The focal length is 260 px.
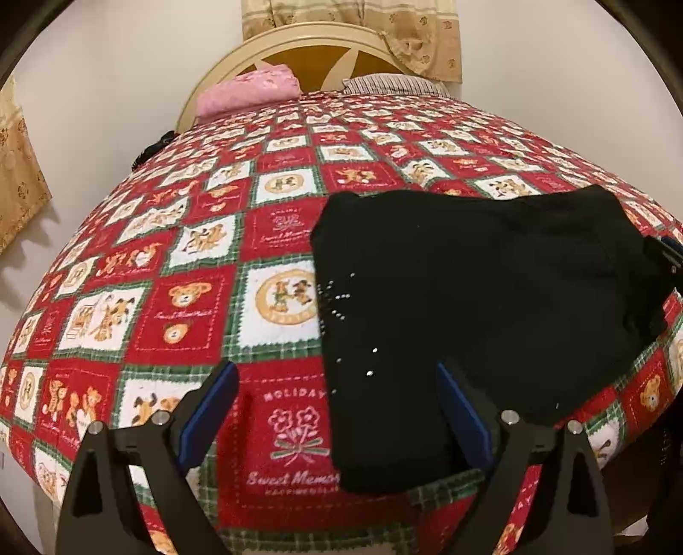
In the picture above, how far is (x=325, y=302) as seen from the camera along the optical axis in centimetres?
13.8

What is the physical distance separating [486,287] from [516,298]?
20mm

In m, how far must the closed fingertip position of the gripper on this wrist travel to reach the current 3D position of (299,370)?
0.024

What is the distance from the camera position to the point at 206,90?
1009mm

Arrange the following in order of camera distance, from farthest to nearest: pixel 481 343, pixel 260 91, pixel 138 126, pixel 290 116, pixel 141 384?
pixel 138 126 > pixel 260 91 > pixel 290 116 > pixel 141 384 > pixel 481 343

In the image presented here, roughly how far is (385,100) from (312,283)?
106.4cm

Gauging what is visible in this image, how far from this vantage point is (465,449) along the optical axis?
6.9cm

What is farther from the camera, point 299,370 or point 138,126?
point 138,126

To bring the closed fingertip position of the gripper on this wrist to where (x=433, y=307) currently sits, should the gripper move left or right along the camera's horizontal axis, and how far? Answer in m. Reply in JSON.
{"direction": "right", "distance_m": 0.048}

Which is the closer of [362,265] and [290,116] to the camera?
[362,265]

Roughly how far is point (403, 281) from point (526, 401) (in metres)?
0.087

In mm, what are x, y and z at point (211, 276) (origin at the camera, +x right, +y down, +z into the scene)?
(-104, -12, 203)

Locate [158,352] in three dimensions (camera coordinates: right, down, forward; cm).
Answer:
(-12.6, 4.4, 15.3)

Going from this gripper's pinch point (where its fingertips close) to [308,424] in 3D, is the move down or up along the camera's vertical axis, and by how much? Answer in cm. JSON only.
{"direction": "down", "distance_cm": 3.2}

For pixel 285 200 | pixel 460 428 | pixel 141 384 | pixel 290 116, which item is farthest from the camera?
pixel 290 116

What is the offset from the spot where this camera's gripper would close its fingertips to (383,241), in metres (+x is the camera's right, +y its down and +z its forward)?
(0.028, -0.062, 0.013)

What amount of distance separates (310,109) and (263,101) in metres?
0.449

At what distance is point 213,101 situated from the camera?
98.9 cm

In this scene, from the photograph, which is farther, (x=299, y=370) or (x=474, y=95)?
(x=474, y=95)

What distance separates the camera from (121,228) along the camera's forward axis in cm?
31.7

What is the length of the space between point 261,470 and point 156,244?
0.277m

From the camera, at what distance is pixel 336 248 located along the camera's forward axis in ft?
0.499

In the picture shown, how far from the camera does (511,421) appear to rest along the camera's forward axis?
0.062 m

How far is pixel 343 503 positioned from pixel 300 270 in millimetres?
158

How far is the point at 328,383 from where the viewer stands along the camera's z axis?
4.47 inches

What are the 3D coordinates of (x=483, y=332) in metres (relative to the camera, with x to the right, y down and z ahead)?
(0.073, 0.020, 0.111)

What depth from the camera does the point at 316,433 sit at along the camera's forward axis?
0.379 feet
